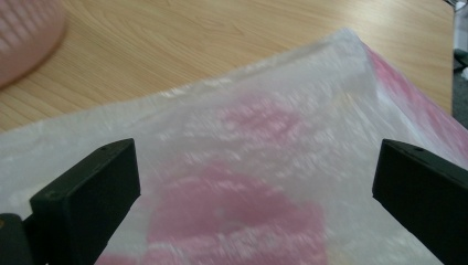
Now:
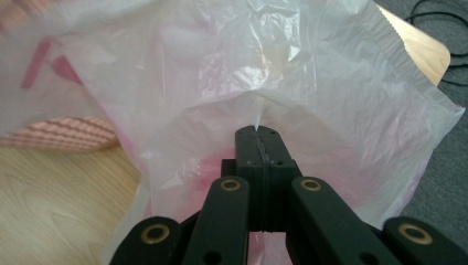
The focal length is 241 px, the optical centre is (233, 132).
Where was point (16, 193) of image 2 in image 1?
out of view
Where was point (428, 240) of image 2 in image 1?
on the gripper
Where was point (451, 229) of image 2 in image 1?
out of view
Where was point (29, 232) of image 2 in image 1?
out of view
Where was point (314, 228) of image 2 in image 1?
on the gripper
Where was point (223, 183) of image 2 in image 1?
on the gripper
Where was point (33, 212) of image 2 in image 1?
out of view
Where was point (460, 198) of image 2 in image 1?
out of view
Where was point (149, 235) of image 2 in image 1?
on the gripper
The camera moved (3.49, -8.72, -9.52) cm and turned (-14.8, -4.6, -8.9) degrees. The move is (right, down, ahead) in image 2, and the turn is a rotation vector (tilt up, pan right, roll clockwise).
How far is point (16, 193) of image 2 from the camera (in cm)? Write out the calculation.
Same point in image 1: out of view, so can't triangulate
Depth by eye ≈ 27.0 cm
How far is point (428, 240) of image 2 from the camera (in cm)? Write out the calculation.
Same point in image 1: it moves with the camera, so can't triangulate
Depth by eye ≈ 5.3 cm
